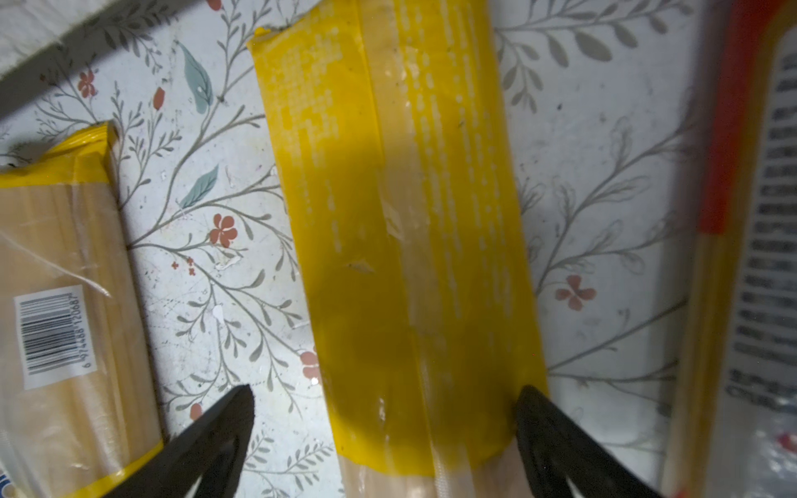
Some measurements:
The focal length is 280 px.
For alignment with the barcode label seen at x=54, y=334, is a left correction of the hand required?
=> yep
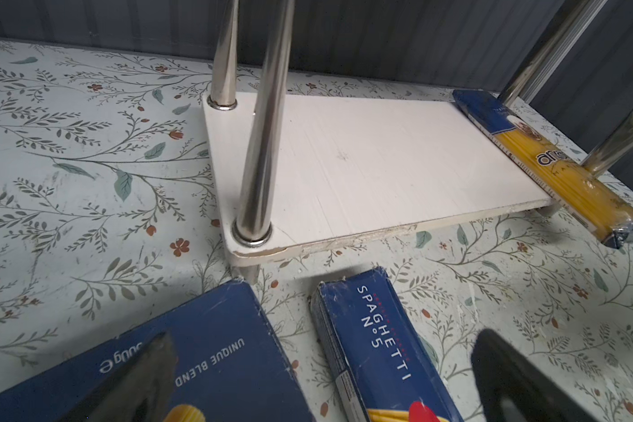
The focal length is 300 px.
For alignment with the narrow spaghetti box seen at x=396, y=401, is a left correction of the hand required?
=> nope
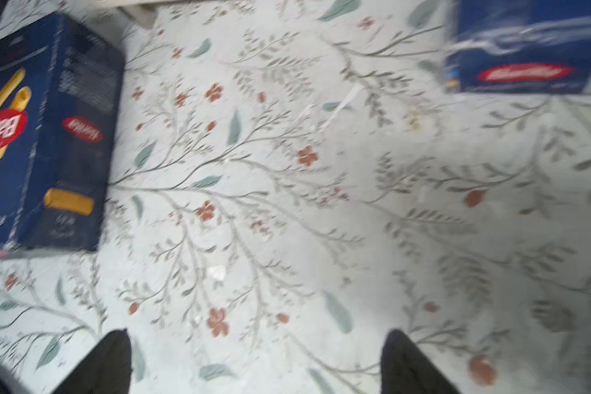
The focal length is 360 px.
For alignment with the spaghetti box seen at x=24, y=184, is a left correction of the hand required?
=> yep
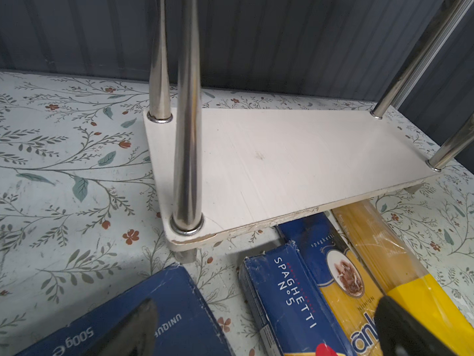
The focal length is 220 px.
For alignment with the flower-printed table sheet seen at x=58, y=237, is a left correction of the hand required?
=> yep
